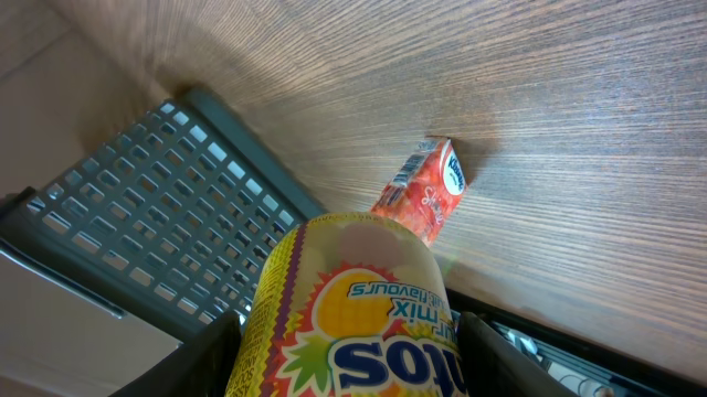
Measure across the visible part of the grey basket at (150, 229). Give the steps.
True size ≈ 27.6 cm
Edge pixels: (89, 297), (253, 140)
Apparent size = √((253 − 89)² + (297 − 140)²) = 227 px
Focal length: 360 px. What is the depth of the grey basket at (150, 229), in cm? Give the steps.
Depth = focal length × true size / apparent size = 360 × 27.6 / 227 = 43.8 cm
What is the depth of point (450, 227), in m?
0.351
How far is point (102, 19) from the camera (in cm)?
52.3
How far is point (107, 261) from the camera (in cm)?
41.2
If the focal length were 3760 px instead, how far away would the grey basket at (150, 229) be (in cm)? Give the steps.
Depth = focal length × true size / apparent size = 3760 × 27.6 / 227 = 457.2 cm
